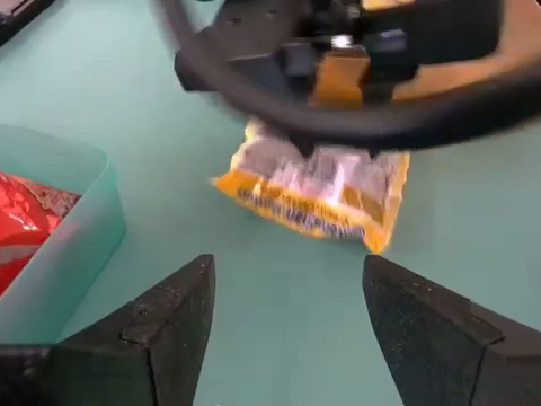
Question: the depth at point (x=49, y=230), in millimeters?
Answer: Approximately 211 mm

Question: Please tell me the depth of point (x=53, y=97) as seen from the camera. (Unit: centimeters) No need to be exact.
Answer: Approximately 36 cm

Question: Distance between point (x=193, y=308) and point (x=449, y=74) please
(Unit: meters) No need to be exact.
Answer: Approximately 0.28 m

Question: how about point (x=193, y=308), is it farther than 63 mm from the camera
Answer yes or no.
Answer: Yes

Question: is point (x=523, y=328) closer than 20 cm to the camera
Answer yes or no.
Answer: Yes

